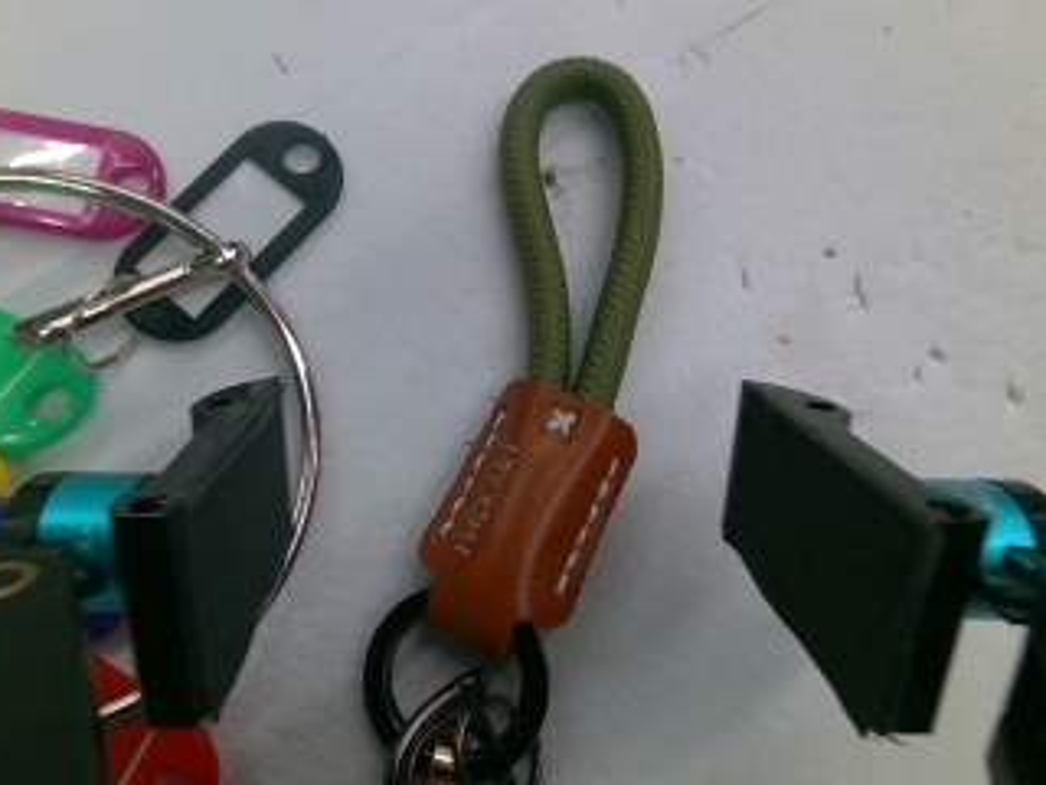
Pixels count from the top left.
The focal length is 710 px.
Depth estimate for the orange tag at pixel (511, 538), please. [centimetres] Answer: 10.2
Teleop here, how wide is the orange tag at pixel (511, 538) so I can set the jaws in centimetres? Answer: 2.3
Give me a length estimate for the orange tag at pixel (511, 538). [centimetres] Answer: 3.9
